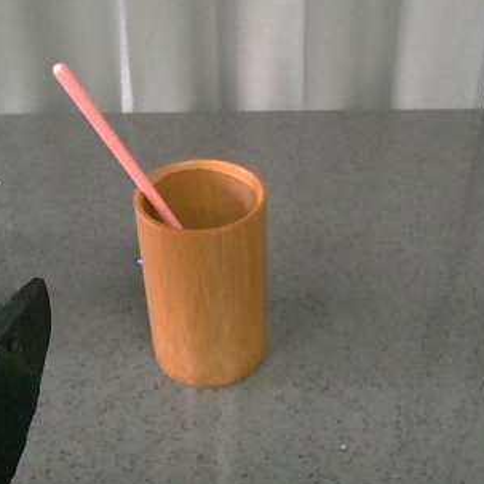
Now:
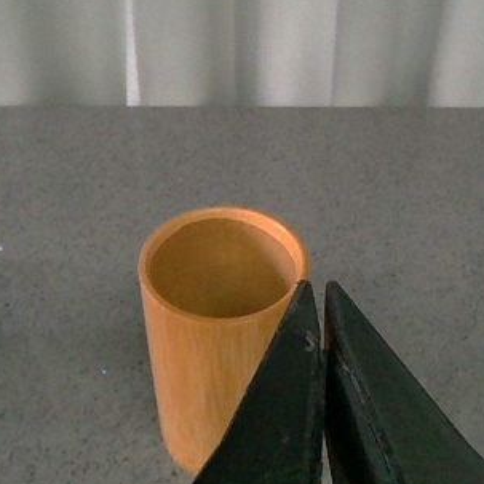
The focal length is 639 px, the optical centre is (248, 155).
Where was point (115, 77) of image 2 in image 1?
[111, 86]
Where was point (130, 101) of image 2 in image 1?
[124, 108]
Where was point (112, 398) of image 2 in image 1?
[105, 334]
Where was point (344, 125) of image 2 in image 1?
[314, 125]
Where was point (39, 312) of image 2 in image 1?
[44, 272]
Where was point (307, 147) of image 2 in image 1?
[280, 143]
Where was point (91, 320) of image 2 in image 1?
[88, 277]
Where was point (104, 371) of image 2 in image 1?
[99, 314]
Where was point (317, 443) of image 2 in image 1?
on the gripper
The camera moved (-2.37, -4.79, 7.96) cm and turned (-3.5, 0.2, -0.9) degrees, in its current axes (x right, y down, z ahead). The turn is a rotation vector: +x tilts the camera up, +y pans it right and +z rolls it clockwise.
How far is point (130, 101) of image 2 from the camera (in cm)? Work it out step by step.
Same point in image 1: (124, 108)
Lens distortion: small
Corrected for the turn = (124, 108) rotated by (3.5, -0.2, 0.9) degrees = (122, 67)
Shift in y = 67 - 101 = -34 px
Pixels from centre = 67 - 155 = -88 px
Depth = (focal length × move down - pixels from centre × move ahead) / shift = (639 × (-4.79) - (-88) × 7.96) / (-34) = (-3060.81 - (-700.48)) / (-34) = -2360.33 / (-34) = 69.4 cm
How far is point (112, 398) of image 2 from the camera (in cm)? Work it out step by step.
Same point in image 1: (105, 334)
Lens distortion: small
Corrected for the turn = (105, 334) rotated by (3.5, -0.2, 0.9) degrees = (102, 290)
Shift in y = 290 - 398 = -108 px
Pixels from centre = 290 - 155 = 135 px
Depth = (focal length × move down - pixels from centre × move ahead) / shift = (639 × (-4.79) - 135 × 7.96) / (-108) = (-3060.81 - 1074.6) / (-108) = -4135.41 / (-108) = 38.3 cm
